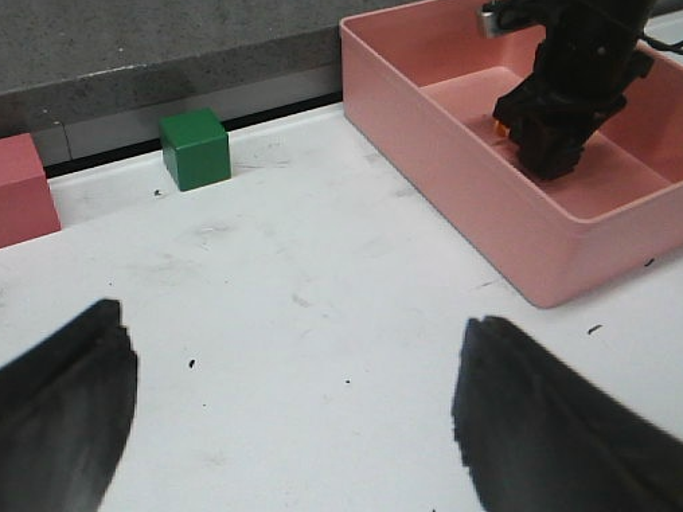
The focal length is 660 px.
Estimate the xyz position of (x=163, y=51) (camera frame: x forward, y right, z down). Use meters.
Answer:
(0.560, -0.156, -0.178)

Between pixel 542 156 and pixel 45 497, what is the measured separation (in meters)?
0.553

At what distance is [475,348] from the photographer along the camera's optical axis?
0.110 m

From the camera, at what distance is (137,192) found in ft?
1.874

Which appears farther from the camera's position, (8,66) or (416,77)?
(416,77)

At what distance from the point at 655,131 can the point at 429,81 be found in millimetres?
226

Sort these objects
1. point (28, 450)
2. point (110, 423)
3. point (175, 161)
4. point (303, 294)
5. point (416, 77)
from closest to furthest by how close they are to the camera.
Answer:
point (28, 450) → point (110, 423) → point (303, 294) → point (175, 161) → point (416, 77)

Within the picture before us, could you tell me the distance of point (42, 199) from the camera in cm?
50.4

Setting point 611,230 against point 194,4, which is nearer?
point 611,230

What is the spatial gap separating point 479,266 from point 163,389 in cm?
25.9

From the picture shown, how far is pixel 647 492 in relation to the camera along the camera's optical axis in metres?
0.070

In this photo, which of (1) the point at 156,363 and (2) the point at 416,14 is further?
(2) the point at 416,14

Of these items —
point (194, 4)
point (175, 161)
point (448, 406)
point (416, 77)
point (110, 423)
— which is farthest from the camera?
point (416, 77)

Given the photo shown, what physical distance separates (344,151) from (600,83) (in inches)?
9.04

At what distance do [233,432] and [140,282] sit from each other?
147 millimetres

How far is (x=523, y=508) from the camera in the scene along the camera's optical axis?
9.4 centimetres

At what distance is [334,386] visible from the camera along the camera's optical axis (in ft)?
1.481

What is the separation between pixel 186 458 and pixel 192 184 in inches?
9.93

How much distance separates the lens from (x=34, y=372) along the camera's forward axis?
0.274ft

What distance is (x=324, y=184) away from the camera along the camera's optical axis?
594mm

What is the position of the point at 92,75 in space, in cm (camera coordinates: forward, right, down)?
(52.7, -20.6, -14.8)

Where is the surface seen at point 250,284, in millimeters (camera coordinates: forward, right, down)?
(509, -70, 22)

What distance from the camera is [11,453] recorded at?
75mm
